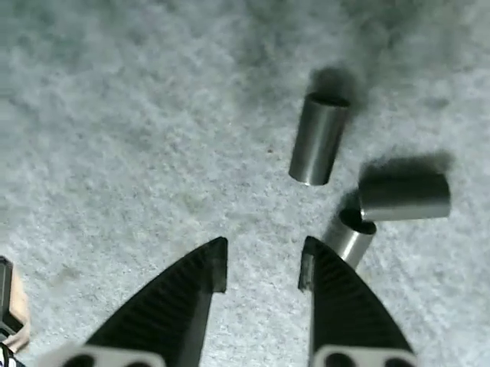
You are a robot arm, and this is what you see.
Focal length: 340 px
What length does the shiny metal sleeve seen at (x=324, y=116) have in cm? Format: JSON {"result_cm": 3.4}
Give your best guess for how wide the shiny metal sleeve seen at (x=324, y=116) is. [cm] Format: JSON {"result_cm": 1.6}
